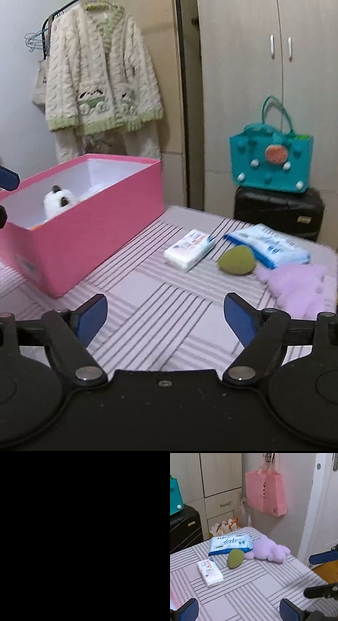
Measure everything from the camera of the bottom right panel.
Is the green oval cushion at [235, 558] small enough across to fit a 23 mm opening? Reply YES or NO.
NO
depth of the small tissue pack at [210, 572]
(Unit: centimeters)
Roughly 40.6 cm.
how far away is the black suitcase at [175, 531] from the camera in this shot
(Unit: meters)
I'd say 0.942 m.
